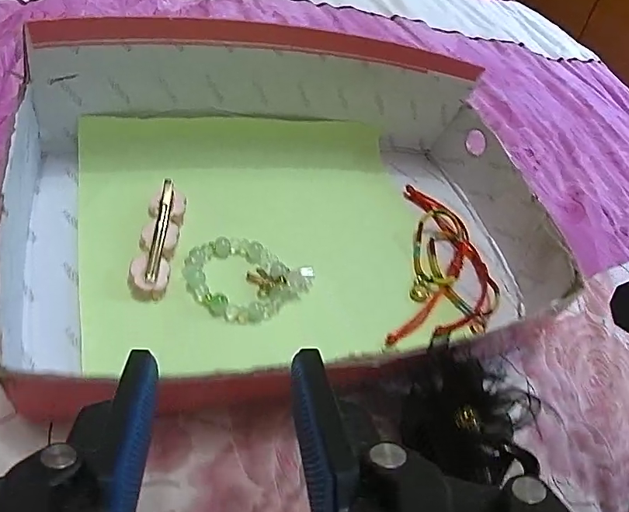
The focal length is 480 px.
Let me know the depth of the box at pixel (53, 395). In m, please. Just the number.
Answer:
0.132
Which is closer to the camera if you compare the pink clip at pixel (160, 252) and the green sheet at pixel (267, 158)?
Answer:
pink clip
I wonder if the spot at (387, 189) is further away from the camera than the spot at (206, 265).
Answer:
yes
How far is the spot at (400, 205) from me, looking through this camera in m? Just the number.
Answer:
0.296
